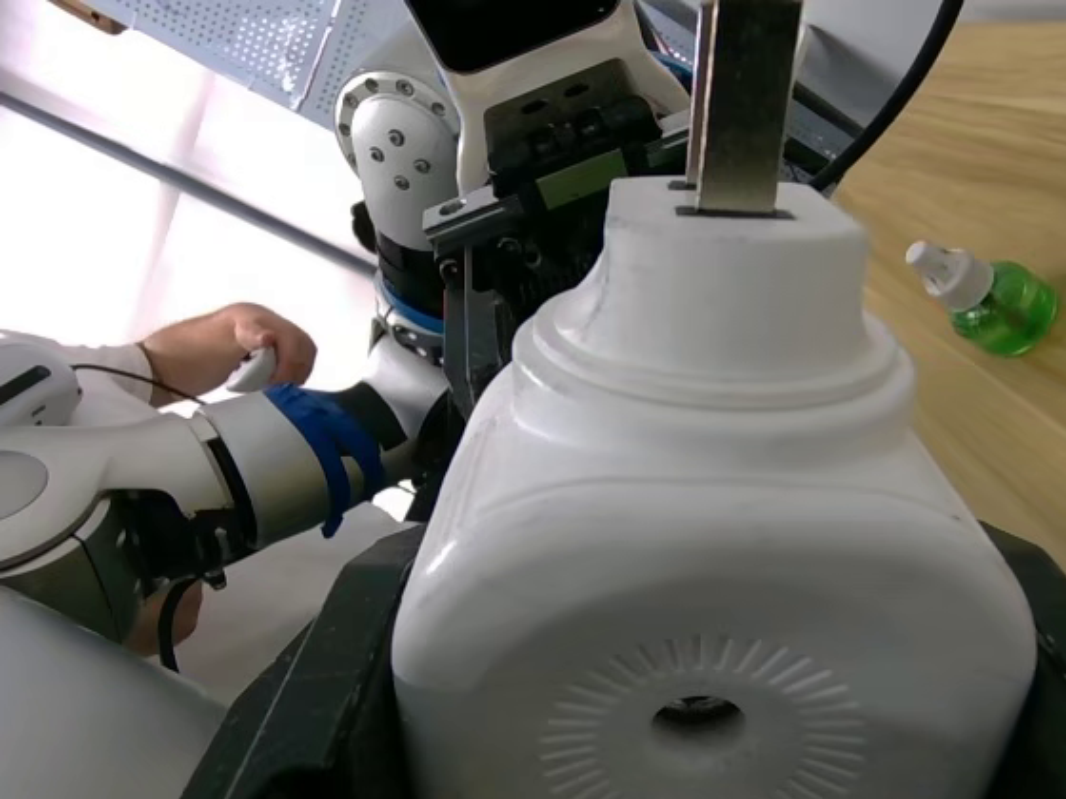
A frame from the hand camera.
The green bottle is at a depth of 15 inches.
